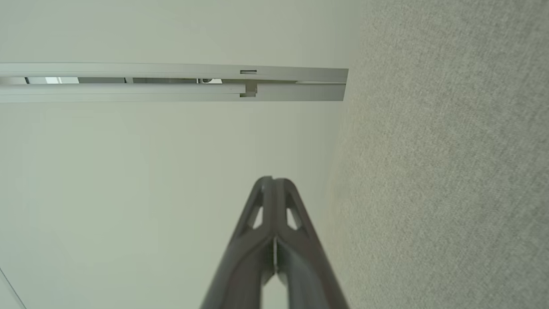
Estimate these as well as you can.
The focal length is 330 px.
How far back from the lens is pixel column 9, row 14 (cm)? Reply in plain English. Around 54.9 centimeters.
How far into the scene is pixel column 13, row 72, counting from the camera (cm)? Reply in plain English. Depth: 58.7 centimeters.
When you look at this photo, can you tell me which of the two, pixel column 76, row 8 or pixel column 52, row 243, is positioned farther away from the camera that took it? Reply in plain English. Pixel column 52, row 243 lies farther out.
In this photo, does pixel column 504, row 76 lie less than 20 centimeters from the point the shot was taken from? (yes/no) Yes.
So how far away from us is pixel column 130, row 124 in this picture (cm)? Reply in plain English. That's 64.7 centimeters.
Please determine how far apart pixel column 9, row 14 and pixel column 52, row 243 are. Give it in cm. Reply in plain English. Just about 54.5 centimeters.
